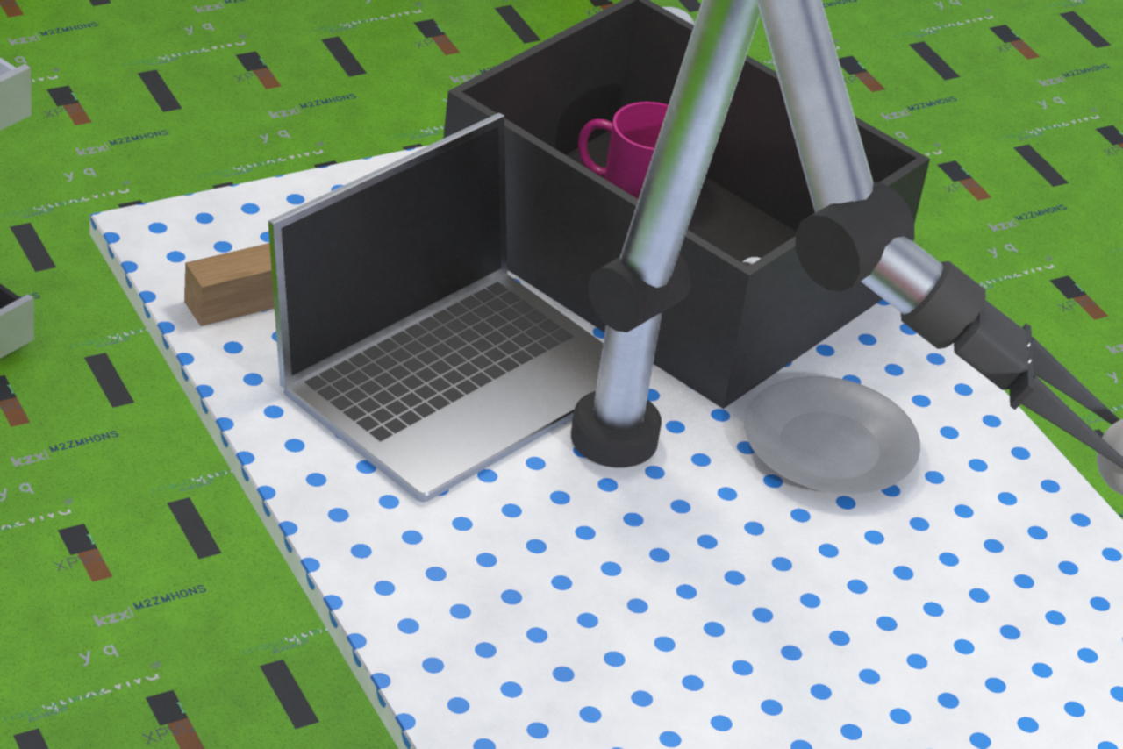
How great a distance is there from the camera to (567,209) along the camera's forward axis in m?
2.79

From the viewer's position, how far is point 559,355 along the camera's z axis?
2.78 metres

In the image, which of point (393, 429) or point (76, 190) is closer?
point (393, 429)

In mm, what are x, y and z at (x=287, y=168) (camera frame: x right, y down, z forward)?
(-454, -341, 4583)

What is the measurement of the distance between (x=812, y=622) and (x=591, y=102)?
75.8 cm

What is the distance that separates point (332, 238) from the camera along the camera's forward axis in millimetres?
2663

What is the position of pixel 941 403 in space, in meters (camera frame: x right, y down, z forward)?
(0.386, 0.029, 2.810)

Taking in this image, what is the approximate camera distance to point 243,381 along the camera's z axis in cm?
271.4

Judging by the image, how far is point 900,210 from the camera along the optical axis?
86.25 inches

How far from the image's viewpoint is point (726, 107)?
2.41 m

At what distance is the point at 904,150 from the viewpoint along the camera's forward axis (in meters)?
2.85

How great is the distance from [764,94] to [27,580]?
1.39m

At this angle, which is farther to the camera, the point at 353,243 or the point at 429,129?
the point at 429,129

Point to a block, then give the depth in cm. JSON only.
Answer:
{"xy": [229, 285], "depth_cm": 275.6}

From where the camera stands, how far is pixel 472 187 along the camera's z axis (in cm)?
278.2

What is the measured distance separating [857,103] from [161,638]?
5.916ft

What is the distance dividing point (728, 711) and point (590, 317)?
546 millimetres

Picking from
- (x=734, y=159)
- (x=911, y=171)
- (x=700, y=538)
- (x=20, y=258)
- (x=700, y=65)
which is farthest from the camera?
(x=20, y=258)
